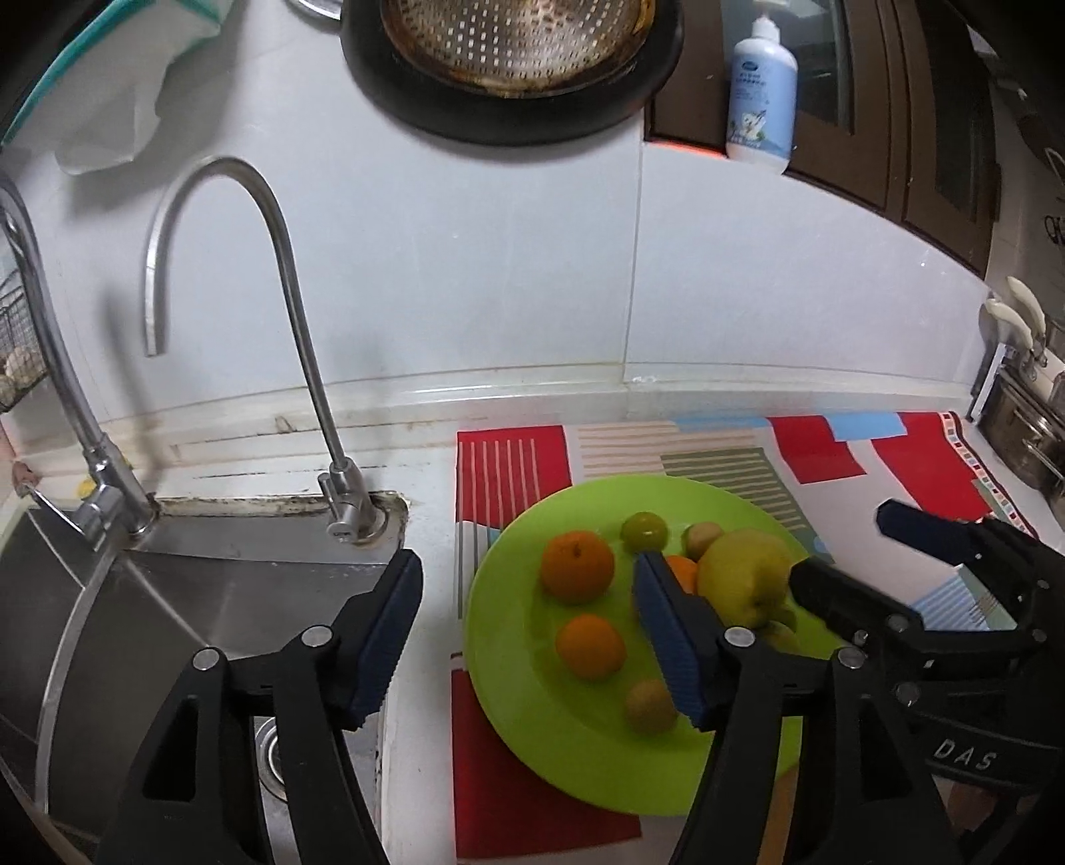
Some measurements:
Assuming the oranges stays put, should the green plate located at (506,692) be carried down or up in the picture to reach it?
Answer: up
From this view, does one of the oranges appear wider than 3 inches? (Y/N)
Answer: N
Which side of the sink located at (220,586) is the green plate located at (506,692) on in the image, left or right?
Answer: right
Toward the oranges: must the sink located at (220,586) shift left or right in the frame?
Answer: right
